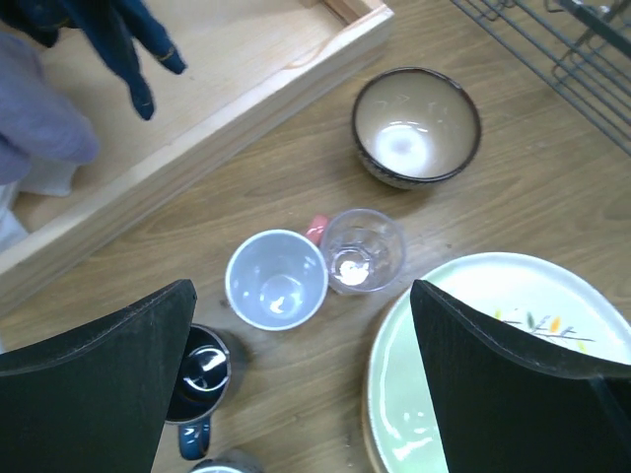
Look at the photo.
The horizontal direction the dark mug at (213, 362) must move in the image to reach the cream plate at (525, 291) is right.
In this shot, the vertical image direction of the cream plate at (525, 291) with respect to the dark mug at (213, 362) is up.
